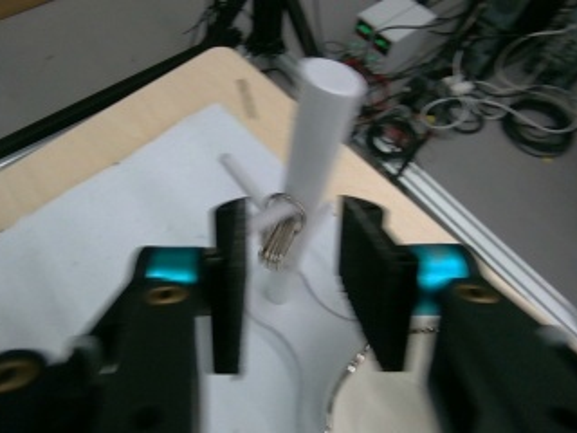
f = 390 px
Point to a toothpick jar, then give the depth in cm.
not in this picture
Find the distance between pixel (449, 24) and the camera. Report lengths in cm. Round it. Just the number.
149
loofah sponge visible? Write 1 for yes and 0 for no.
0
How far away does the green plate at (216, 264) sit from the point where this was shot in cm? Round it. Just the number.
not in this picture
What's the range from the camera to pixel (54, 213) in cm? Round it. Just the number.
37
Where in the image can you see a stand?
(314, 152)
